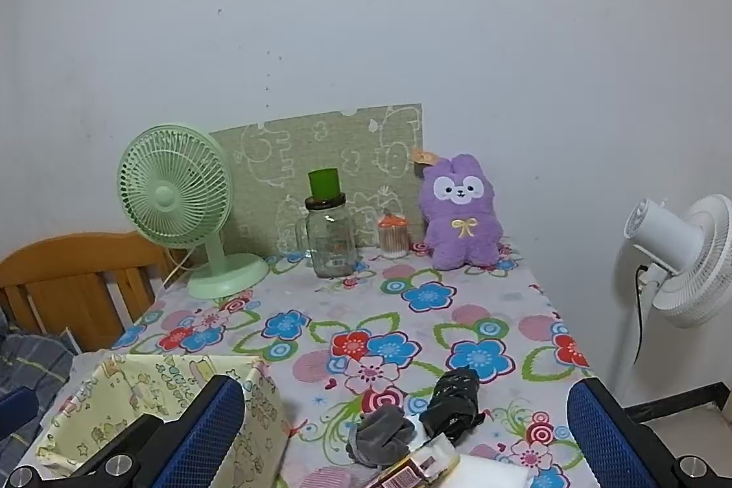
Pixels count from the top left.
Q: Which is the closer of the two, the purple plush toy or the green fan? Use a full sentence.
A: Of the two, the purple plush toy and the green fan, the one nearest the camera is the green fan.
Q: Could you tell me how far apart the pale yellow fabric storage box at <124, 386> and the purple plush toy at <456, 196> really are, in inches? Use a full sentence.
A: The segment joining the pale yellow fabric storage box at <124, 386> and the purple plush toy at <456, 196> has a length of 23.0 inches.
Q: Width of the purple plush toy please. Answer in inches. Use a full sentence.
A: To fit around the purple plush toy, the fingers should spread 4.8 inches.
Q: distance from camera to the pale yellow fabric storage box, in inches? Use a full sentence.
A: Measured from the camera, the pale yellow fabric storage box is 13.5 inches away.
